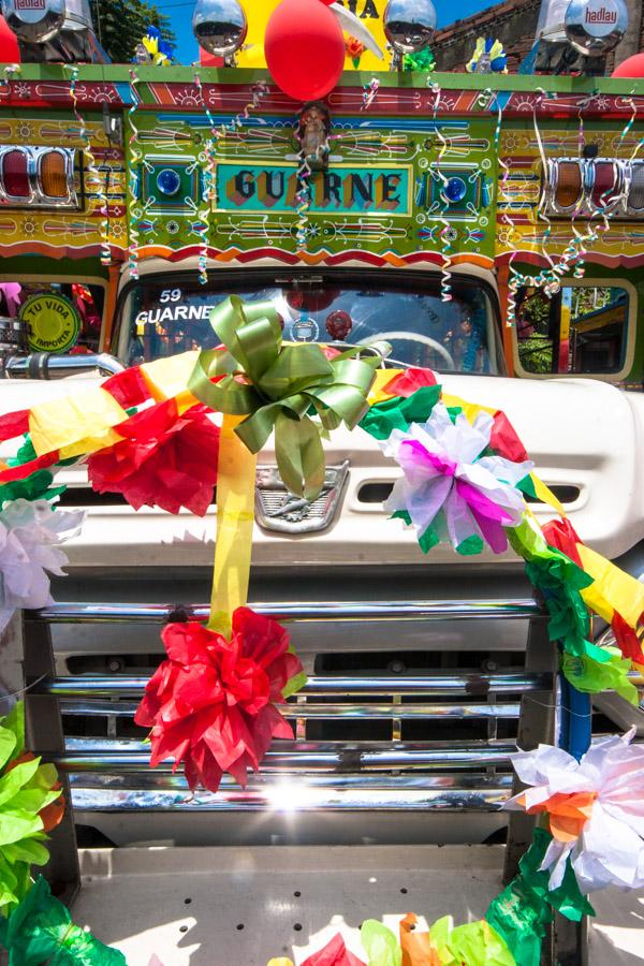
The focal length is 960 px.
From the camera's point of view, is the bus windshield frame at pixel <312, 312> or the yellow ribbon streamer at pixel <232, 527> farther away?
The bus windshield frame
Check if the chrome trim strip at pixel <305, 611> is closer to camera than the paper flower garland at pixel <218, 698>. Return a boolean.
False
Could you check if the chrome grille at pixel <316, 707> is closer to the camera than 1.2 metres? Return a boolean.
False
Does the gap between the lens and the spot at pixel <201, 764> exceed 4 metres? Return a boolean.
False
